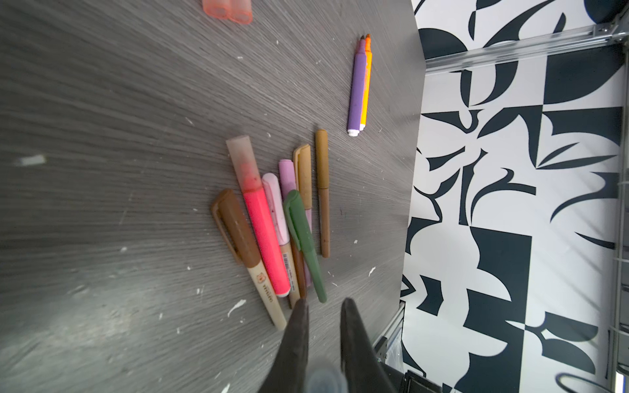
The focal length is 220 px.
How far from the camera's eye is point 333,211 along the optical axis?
0.921 feet

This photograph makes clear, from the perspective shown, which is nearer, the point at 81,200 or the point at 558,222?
the point at 81,200

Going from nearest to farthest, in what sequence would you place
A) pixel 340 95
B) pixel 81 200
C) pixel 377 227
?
1. pixel 81 200
2. pixel 340 95
3. pixel 377 227

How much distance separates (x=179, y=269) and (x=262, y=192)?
0.067m

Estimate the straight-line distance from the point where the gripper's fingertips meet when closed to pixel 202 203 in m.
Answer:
0.098

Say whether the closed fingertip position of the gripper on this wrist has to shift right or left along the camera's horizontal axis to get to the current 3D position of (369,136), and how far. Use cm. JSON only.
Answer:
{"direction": "right", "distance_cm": 7.6}

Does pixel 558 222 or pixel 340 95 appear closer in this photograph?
pixel 340 95

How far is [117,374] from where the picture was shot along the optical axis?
11.1 cm

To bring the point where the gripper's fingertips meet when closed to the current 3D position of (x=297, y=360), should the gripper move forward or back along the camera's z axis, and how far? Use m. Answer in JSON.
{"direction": "back", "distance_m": 0.033}

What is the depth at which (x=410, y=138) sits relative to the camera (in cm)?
59.7

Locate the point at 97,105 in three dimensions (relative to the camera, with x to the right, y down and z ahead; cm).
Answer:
(-10.0, -3.4, 9.7)

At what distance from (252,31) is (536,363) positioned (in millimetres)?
852

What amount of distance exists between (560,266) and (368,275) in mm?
505

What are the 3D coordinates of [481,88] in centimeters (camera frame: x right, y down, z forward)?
(47.9, -28.1, 66.7)

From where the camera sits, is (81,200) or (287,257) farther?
(287,257)

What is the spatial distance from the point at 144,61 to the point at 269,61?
0.088 meters

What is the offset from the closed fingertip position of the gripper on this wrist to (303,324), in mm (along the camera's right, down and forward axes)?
(-6, -6, -17)

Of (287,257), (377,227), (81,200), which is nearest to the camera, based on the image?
(81,200)

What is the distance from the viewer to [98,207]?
10.0 centimetres

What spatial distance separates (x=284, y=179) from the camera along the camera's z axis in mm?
187

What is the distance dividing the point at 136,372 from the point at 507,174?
792 millimetres

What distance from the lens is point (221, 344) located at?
0.523 feet

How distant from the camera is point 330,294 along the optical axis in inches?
11.50

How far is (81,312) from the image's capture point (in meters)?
0.098

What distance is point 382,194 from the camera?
442 millimetres

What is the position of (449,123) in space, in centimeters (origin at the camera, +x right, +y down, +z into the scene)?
(40.3, -18.9, 70.0)

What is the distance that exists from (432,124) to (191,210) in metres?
0.769
